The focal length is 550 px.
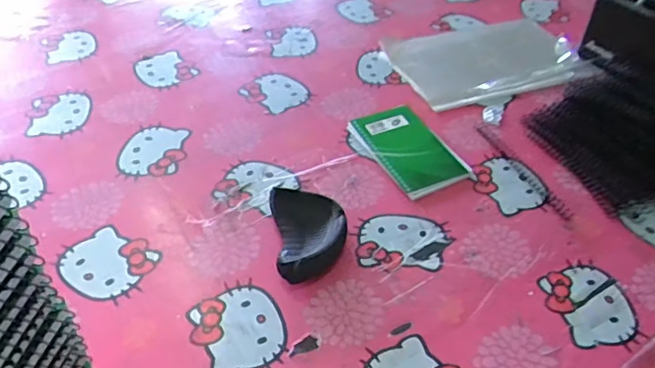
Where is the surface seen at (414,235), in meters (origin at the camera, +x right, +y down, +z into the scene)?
(0.084, 0.050, 0.541)

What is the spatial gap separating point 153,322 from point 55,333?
0.188 metres

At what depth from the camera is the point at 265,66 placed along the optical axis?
0.745 m

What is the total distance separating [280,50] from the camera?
770mm

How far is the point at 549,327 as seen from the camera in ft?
1.549

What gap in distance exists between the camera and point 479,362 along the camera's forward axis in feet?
1.467

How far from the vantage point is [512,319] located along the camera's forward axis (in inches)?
18.65

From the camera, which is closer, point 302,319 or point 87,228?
point 302,319

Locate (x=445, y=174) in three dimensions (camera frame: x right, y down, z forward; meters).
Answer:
(0.125, -0.010, 0.587)

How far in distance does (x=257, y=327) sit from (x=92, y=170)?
26.6 cm

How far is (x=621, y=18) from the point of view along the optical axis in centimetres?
72.8

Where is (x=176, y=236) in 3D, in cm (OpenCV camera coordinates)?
(-14.5, 5.0, 53.1)

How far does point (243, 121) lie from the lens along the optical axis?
0.659 metres

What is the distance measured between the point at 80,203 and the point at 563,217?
19.18 inches

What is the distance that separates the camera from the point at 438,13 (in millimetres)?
864

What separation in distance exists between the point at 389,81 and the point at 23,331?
1.808 ft

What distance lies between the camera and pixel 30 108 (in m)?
0.662

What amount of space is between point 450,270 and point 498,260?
50 mm

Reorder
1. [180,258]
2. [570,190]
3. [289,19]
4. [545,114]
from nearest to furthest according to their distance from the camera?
[180,258] < [570,190] < [545,114] < [289,19]

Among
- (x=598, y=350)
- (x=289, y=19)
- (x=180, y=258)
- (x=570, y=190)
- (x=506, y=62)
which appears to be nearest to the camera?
(x=598, y=350)

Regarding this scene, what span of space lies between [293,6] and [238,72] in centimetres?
19.6

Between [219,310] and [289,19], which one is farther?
[289,19]

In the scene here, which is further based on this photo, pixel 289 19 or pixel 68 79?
pixel 289 19
